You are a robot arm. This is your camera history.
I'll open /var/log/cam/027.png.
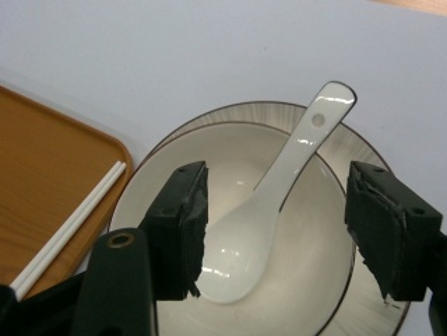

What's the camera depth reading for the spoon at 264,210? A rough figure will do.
160mm
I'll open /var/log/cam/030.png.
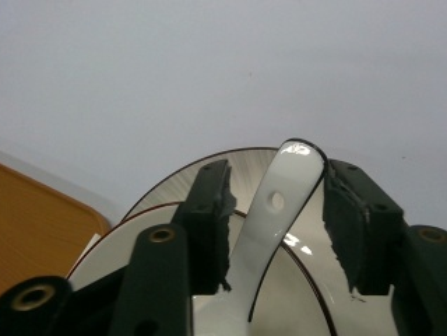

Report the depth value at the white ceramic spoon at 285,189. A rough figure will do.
94mm
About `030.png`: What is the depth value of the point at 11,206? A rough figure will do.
276mm
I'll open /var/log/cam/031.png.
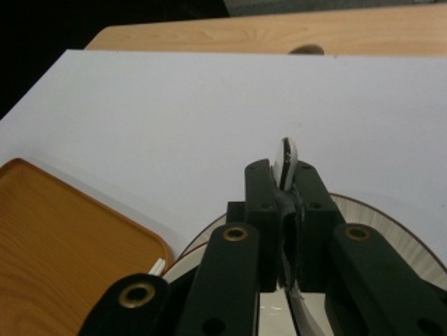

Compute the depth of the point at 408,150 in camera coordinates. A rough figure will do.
207mm
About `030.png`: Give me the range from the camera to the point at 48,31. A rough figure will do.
393mm
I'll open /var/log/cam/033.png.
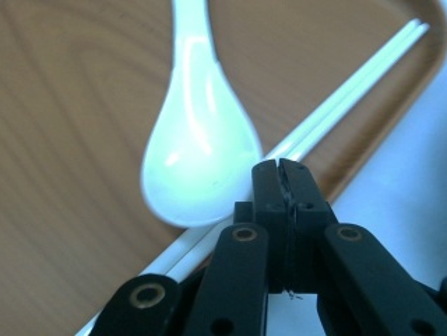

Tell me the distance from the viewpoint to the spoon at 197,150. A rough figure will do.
132mm
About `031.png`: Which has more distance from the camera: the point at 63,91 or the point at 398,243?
the point at 63,91
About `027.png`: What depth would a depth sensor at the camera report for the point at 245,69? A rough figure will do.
273mm
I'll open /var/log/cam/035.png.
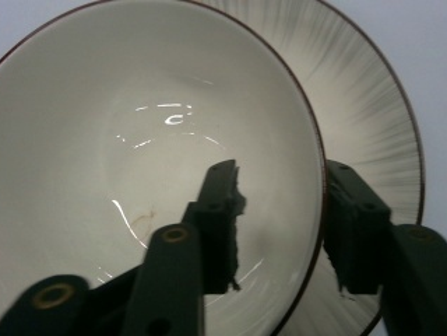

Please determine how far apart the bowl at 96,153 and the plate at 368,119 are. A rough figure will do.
117mm
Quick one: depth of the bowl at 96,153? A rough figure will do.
135mm
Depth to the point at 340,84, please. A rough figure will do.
132mm
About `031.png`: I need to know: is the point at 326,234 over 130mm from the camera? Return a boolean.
false
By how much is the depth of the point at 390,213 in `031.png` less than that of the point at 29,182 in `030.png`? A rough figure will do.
84mm
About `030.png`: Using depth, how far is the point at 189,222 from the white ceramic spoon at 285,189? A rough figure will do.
34mm
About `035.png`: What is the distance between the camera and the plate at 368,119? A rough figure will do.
124mm
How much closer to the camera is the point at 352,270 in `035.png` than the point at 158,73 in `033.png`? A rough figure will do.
74mm
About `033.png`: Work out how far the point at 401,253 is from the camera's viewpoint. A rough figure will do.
114mm
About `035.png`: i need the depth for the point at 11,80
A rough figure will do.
105mm
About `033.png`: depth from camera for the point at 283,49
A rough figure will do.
138mm
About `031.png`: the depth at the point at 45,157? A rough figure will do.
452mm
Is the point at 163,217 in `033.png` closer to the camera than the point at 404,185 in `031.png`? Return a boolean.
true
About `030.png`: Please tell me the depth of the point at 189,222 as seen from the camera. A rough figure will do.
75mm
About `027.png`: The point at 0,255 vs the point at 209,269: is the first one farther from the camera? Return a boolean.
true
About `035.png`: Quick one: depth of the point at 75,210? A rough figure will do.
131mm
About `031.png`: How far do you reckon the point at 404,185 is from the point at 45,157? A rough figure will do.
453mm
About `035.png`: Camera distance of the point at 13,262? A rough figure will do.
109mm
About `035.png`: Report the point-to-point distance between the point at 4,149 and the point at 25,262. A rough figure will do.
40mm
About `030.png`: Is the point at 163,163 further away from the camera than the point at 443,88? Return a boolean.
true
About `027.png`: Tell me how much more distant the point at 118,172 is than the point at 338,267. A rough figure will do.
111mm
